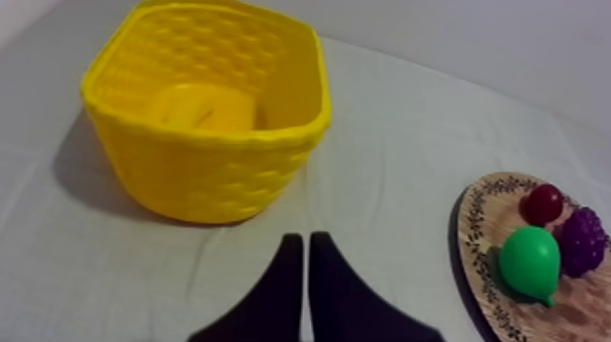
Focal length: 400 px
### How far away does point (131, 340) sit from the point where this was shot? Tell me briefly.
24.6 cm from the camera.

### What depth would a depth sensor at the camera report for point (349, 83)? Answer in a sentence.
The depth is 59.9 cm.

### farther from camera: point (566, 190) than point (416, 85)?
no

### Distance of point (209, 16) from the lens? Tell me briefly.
Roughly 40.5 cm.

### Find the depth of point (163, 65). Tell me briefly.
Somewhere near 41.3 cm.

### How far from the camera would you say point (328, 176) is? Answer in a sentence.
Point (328, 176) sits about 43.2 cm away.

